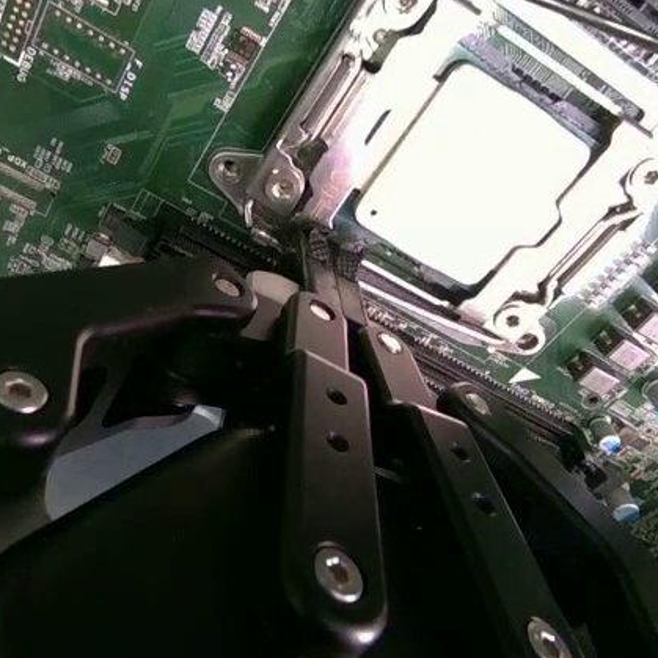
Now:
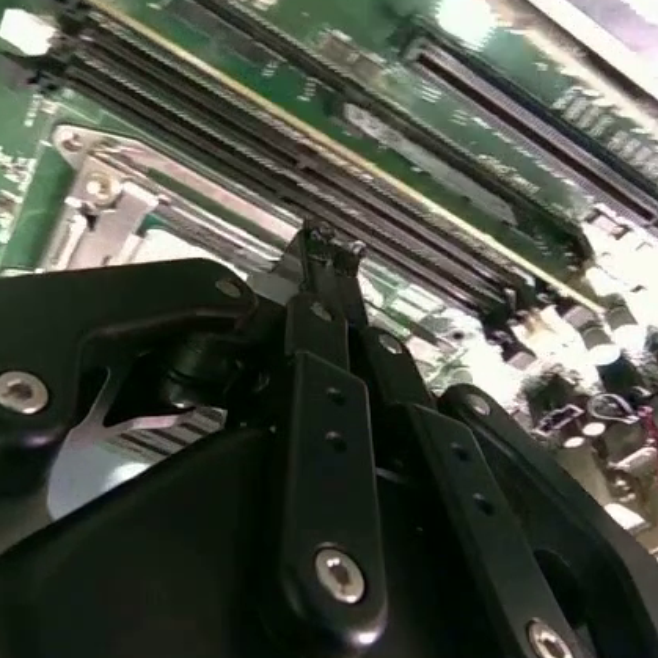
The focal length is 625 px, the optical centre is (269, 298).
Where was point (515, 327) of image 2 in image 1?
out of view
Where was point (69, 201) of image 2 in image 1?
[355, 27]
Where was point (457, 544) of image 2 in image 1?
on the gripper
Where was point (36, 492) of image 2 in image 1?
on the gripper
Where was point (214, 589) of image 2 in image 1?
on the gripper
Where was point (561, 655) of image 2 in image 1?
on the gripper
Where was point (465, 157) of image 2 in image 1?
out of view
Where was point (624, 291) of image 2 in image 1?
out of view
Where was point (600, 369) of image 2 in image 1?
out of view
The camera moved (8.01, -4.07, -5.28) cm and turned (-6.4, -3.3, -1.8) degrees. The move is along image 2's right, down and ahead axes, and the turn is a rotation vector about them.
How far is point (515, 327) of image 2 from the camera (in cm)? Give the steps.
Same point in image 1: out of view, so can't triangulate
Estimated depth ~ 17.1 cm
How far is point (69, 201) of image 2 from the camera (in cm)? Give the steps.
Same point in image 1: (355, 27)
Lens distortion: small
With the camera's turn undone = (355, 27) rotated by (6.4, 3.3, 1.8) degrees = (408, -60)
Parallax in x = 408 - 69 = 339 px
Pixels from centre = 408 - 269 = 139 px
Depth = (focal length * move right - pixels from centre * move ahead) / parallax = (625 * 8.01 - 139 * (-5.28)) / 339 = (5006.25 - (-733.92)) / 339 = 5740.17 / 339 = 16.9 cm
